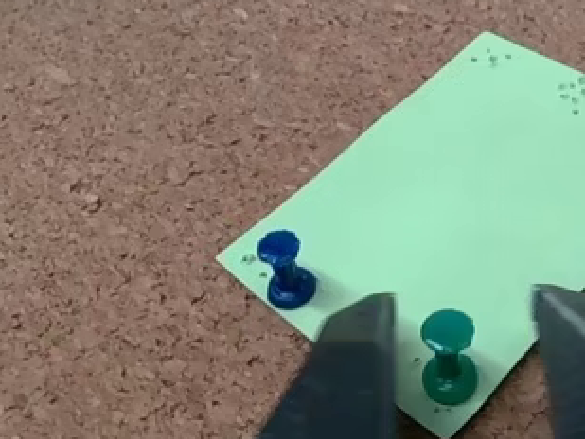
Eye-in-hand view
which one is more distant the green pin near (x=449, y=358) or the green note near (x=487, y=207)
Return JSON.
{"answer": "green note"}
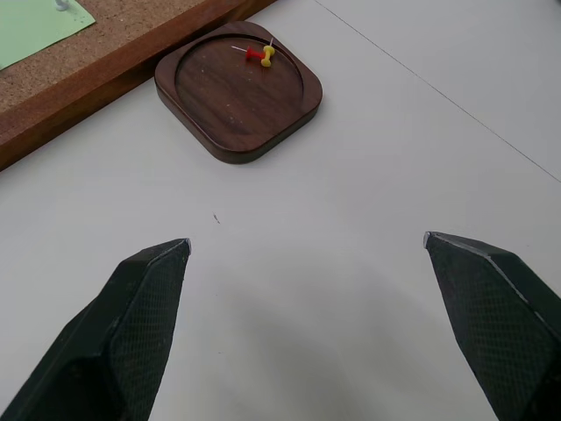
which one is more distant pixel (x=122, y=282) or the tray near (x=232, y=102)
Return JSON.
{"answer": "tray near (x=232, y=102)"}
